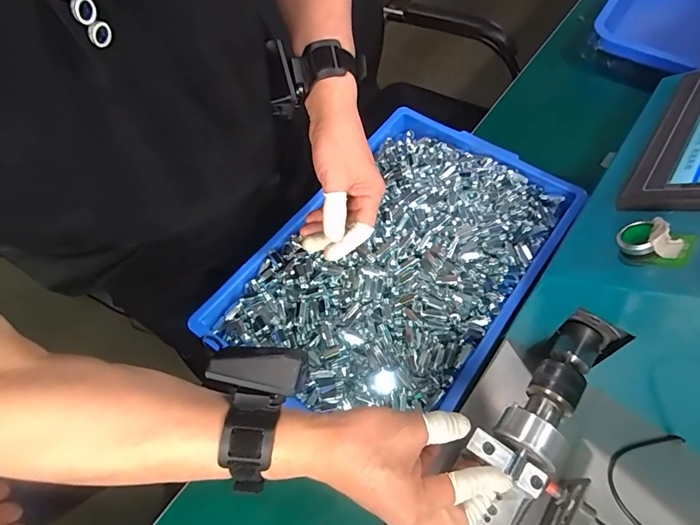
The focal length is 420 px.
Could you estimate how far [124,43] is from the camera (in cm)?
23.2

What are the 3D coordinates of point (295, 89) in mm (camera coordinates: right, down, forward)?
(-50, -163, 404)

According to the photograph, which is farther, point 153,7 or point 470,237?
point 470,237

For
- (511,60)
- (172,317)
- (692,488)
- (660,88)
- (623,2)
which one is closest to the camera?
(692,488)

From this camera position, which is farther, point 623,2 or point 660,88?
point 623,2

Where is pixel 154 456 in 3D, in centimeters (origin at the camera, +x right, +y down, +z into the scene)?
(-12.7, 12.8, 28.4)

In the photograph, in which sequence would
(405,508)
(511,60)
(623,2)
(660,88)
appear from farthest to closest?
(511,60), (623,2), (660,88), (405,508)

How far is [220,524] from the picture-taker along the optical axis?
16.36 inches

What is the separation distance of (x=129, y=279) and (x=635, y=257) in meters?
0.536

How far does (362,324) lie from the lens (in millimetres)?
454

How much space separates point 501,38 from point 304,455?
101.8 centimetres

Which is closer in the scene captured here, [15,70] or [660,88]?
[15,70]

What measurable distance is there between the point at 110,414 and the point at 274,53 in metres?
0.334

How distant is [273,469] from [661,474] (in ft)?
1.153

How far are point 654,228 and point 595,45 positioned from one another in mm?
572

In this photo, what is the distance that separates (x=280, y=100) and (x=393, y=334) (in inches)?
10.22

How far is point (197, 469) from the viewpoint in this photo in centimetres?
29.5

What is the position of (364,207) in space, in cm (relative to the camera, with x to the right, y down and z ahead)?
(1.6, -5.4, 41.5)

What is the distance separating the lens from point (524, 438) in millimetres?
318

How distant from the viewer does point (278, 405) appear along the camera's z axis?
314 mm

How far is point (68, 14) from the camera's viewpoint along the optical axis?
0.669 ft

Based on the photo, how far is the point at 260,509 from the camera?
0.418 meters

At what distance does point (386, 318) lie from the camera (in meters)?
0.453
